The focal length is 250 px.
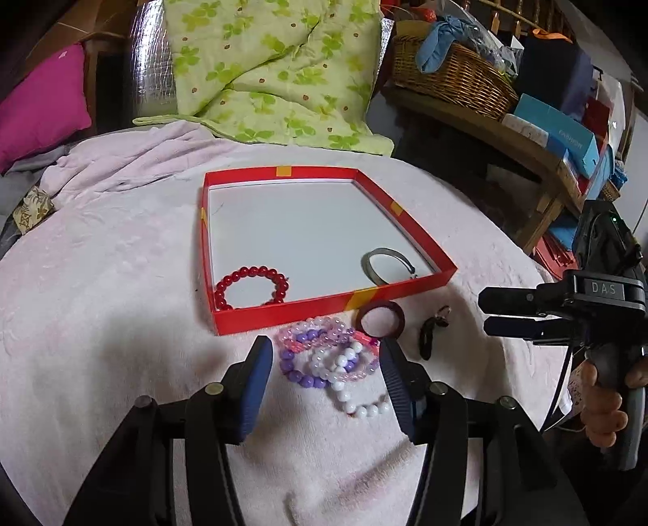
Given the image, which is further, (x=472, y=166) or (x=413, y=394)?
(x=472, y=166)

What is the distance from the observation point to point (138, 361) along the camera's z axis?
0.487 ft

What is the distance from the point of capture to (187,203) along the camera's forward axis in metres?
0.308

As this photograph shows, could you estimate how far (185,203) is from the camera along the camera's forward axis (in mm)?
307

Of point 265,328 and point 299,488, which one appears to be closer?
point 299,488

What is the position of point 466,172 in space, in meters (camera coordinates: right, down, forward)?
(0.597, -0.440, 0.850)

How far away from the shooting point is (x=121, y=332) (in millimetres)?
160

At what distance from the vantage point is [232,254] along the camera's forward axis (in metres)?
0.248

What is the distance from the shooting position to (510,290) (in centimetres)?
13.7

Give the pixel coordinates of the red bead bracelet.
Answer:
(251, 287)

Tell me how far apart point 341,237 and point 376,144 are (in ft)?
1.798

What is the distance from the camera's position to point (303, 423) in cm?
15.1

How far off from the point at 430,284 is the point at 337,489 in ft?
0.729

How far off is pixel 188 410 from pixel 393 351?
8.4cm

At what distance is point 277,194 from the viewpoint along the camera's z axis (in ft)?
1.144

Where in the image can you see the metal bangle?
(388, 262)

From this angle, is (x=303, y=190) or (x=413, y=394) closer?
(x=413, y=394)

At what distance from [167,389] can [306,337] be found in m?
0.119

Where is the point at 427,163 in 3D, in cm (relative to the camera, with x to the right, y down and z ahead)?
(50.1, -55.0, 103.2)
